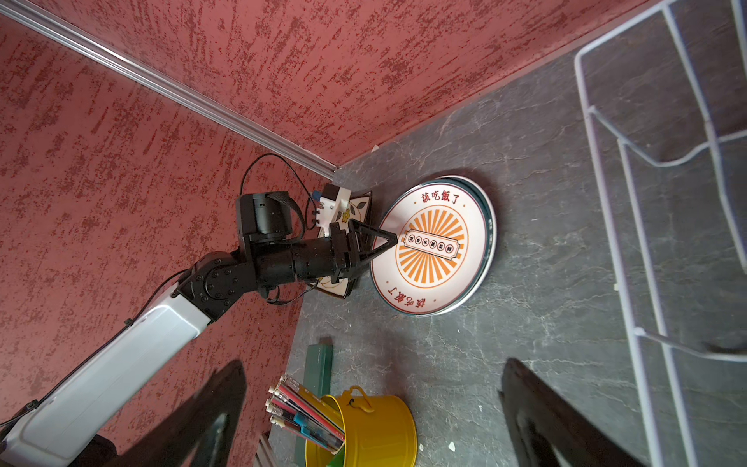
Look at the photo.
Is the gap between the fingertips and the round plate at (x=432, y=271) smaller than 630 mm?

yes

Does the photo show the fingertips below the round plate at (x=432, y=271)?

yes

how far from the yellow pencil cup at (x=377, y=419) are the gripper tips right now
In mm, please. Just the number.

286

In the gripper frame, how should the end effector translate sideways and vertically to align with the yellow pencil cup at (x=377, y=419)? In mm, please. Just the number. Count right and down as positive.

13, 256

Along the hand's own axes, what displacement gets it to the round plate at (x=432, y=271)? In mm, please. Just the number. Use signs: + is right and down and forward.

98, 144, 260

